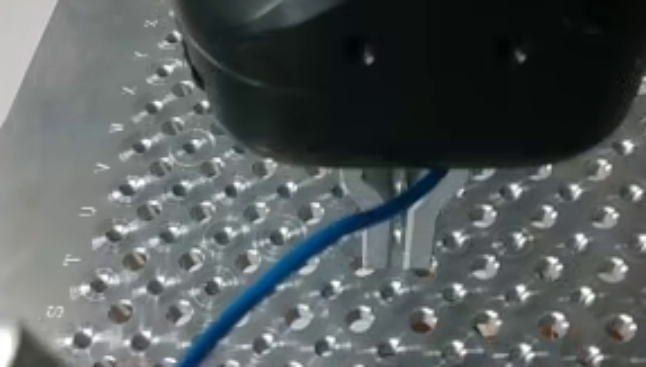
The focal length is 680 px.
What's the z-distance of point (x=37, y=307) from the camera? Answer: Approximately 9.2 inches.
Can you tell how far point (x=541, y=219) is from the camera? Answer: Approximately 9.2 inches.
I want to know how far point (x=37, y=307) is from point (x=541, y=219). Answer: Approximately 6.9 inches.
What's the camera depth reading for point (x=118, y=176)? Answer: Approximately 10.4 inches.
camera to point (x=185, y=194) distance pls Answer: Approximately 10.1 inches.
Looking at this photo, what's the depth of point (x=241, y=237)? Answer: Approximately 9.5 inches.
